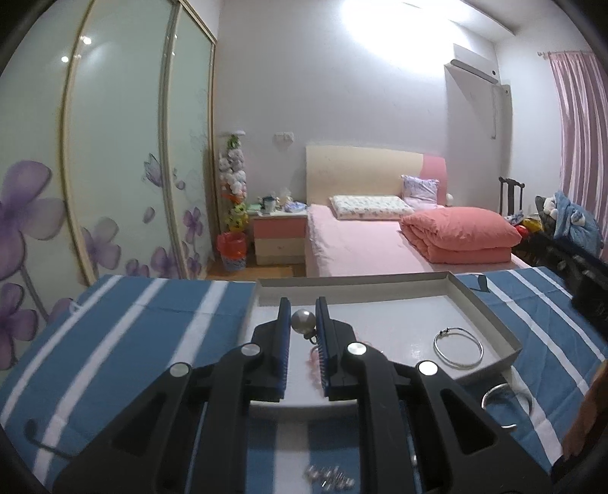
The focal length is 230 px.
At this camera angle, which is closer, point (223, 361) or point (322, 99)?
point (223, 361)

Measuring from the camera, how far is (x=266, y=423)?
0.162 m

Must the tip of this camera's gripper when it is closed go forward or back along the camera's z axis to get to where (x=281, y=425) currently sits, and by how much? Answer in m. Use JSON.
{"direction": "forward", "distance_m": 0.031}

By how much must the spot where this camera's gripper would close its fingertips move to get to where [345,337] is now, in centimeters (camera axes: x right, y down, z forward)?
(1.7, 0.1, -4.3)

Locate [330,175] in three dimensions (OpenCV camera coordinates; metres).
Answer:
(0.240, -0.653, 2.035)

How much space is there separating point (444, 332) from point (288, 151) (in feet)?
6.685

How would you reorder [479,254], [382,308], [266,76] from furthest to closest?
[266,76] > [479,254] > [382,308]

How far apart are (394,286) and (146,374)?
36.5 cm

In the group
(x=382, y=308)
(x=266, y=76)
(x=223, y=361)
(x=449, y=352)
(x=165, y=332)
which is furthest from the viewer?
(x=266, y=76)

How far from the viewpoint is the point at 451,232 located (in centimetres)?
102.0

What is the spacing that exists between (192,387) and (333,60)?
2.453m

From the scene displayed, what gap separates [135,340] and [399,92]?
2.555m

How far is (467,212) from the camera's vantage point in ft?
3.772

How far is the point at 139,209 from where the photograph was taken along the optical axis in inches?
39.13

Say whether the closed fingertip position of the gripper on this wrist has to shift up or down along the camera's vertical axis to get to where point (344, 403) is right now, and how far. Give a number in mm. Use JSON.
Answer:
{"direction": "down", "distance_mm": 87}

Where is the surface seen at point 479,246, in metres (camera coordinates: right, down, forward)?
(0.952, -0.009, 1.000)

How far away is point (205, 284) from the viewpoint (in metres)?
0.385

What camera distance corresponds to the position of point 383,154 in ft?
6.481

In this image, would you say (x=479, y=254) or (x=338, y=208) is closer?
(x=479, y=254)

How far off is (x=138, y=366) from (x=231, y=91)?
7.520 feet

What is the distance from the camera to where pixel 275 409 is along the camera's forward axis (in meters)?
0.152

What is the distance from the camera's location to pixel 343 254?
121.2cm

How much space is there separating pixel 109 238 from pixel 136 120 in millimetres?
624

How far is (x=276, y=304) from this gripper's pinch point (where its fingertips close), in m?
0.207

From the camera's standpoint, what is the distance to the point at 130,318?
27.7cm

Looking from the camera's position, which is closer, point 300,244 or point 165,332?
point 165,332

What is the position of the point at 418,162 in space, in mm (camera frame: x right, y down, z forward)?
(1131, -838, 1991)
